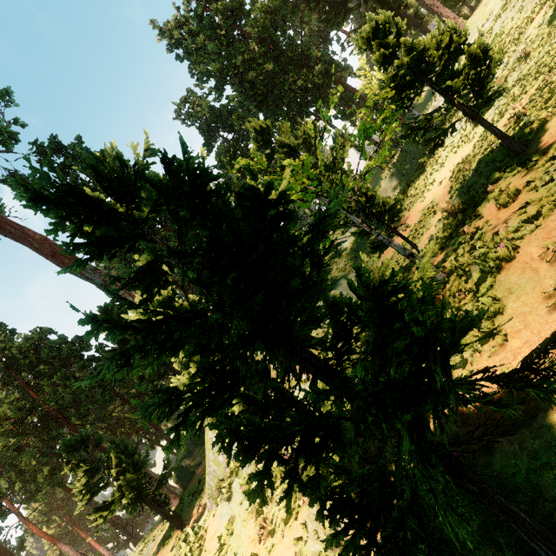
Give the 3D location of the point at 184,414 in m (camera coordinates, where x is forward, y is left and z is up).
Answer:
(2.54, 0.85, -1.25)

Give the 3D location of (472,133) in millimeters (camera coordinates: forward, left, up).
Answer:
(20250, -14143, 10536)

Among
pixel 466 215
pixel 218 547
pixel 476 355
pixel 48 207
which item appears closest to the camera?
pixel 48 207

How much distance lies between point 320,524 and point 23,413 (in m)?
33.8

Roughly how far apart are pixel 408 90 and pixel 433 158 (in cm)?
1874

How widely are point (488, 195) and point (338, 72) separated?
159 feet

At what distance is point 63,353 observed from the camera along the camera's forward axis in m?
29.2

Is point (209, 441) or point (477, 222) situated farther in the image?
point (209, 441)

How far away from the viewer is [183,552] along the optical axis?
9.88m

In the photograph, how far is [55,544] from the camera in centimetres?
3453

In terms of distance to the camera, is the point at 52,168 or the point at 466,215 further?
the point at 466,215

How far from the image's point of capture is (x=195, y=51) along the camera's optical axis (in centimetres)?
4462

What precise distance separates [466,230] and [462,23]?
3514 cm

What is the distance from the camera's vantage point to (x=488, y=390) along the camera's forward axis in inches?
184

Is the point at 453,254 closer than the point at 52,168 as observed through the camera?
No

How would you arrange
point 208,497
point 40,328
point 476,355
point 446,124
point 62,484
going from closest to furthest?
point 476,355, point 208,497, point 446,124, point 62,484, point 40,328

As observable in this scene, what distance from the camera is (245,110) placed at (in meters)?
49.2

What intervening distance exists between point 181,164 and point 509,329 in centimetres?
606

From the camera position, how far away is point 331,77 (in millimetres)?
34281

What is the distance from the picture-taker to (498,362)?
484 centimetres

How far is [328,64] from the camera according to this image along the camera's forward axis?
34938 mm

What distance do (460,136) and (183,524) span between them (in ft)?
109

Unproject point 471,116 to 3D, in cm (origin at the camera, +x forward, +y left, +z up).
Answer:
(853, -593, 495)
